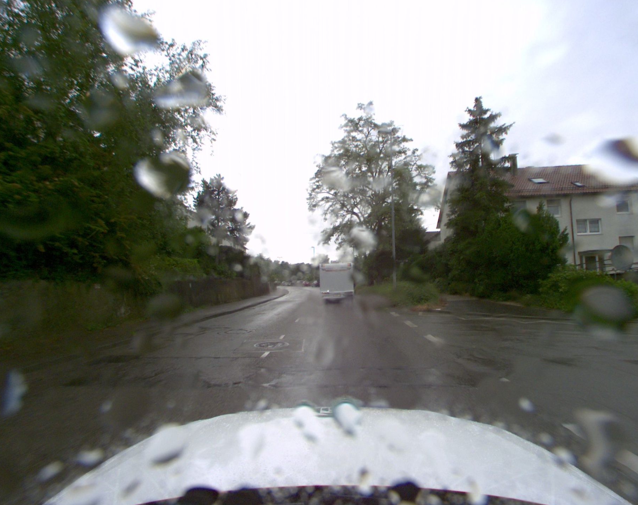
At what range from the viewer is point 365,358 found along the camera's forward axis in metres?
6.44

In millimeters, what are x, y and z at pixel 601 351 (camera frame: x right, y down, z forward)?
(5963, 2064, 6998)

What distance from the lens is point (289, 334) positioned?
9651mm

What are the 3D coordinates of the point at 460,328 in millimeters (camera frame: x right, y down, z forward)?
(4335, 2316, 10294)

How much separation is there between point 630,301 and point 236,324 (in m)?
15.3

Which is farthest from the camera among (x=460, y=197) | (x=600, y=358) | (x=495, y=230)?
(x=460, y=197)

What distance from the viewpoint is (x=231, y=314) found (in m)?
16.6

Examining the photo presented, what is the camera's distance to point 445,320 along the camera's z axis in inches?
477

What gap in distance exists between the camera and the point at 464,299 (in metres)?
19.3

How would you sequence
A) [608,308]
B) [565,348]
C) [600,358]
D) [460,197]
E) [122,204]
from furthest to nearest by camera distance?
1. [460,197]
2. [608,308]
3. [122,204]
4. [565,348]
5. [600,358]

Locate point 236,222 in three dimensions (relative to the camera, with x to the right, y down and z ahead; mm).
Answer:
(-6485, -2271, 27145)

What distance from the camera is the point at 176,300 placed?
52.7 feet

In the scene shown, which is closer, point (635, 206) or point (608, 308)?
point (608, 308)

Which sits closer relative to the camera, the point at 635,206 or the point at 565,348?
the point at 565,348

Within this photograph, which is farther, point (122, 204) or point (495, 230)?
point (495, 230)

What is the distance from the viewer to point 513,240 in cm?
1692

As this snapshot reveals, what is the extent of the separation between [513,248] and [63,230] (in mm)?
17980

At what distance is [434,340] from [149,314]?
11.0 meters

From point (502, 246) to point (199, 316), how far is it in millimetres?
14891

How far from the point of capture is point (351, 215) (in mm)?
38242

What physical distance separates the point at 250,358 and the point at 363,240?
26900mm

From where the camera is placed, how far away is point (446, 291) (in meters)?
24.6

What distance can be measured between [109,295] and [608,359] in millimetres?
13563
